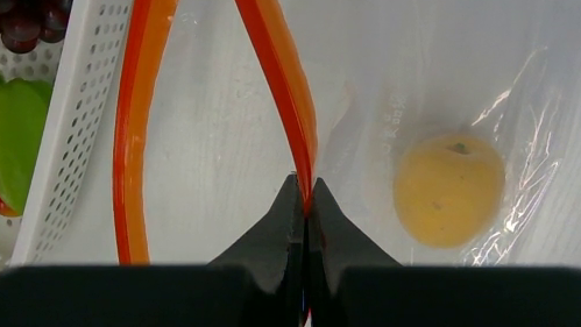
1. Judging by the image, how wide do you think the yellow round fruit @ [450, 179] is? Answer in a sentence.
Measured across, the yellow round fruit @ [450, 179] comes to 6.1 centimeters.
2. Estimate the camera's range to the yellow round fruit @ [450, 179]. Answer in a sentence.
Relative to the camera, the yellow round fruit @ [450, 179] sits at a depth of 24.8 centimeters.
